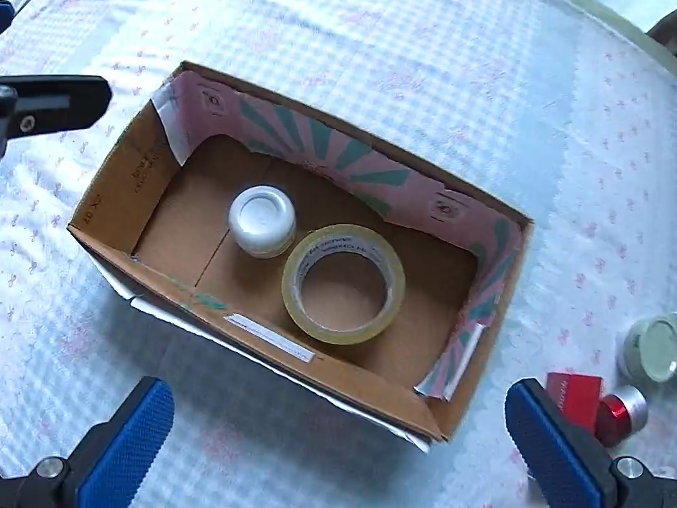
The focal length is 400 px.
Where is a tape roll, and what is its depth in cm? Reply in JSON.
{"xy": [344, 284], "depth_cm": 34.5}
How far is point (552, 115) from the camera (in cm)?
38.5
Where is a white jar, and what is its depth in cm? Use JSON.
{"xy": [263, 219], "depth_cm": 31.0}
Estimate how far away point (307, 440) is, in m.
0.31
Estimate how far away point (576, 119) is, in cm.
38.5
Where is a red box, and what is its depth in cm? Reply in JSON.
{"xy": [575, 397], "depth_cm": 28.6}
